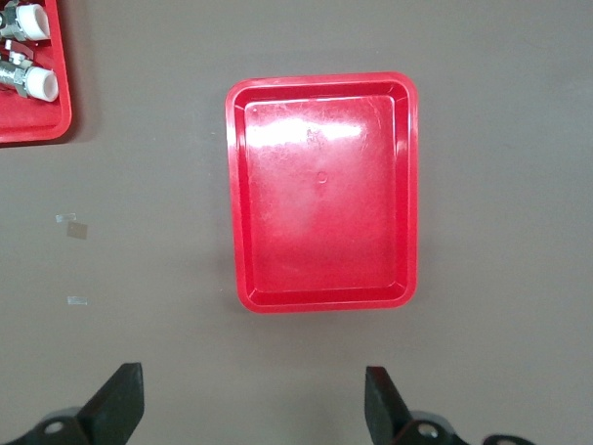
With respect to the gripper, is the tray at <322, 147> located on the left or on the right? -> right
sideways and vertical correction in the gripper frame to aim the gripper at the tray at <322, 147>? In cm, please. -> right: 7.2 centimetres; up: 14.3 centimetres
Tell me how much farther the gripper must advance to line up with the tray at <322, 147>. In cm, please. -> approximately 40.2 centimetres
